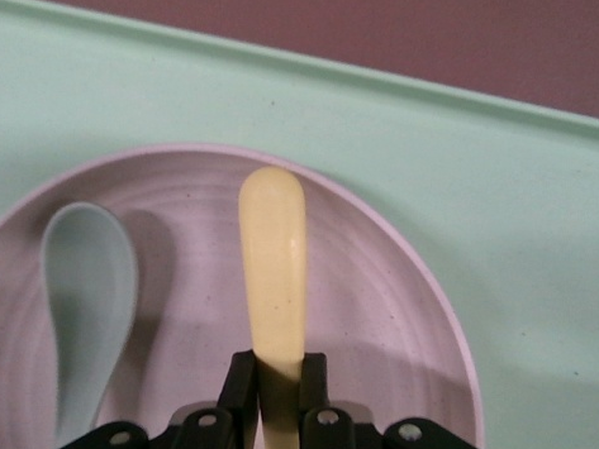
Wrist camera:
How far does the camera sit from the spot at pixel (x=475, y=247)? I need it in millimeters. Answer: 184
Tell me how far into the scene the spot at pixel (x=421, y=329) sits, measured from the camera. I need it in millimeters. Answer: 187
whether the spot at pixel (x=174, y=447) is farther from the viewer than the spot at pixel (x=209, y=254)
Answer yes or no. Answer: no
Depth check: which is nearer the camera, the spot at pixel (x=19, y=376) or the spot at pixel (x=304, y=218)? Answer: spot at pixel (x=304, y=218)
Range to the spot at pixel (x=0, y=393)? I need it in millimeters. Answer: 193
Straight-line distance, the spot at pixel (x=0, y=393) to the spot at pixel (x=174, y=447)? I need it in millimeters. Answer: 120
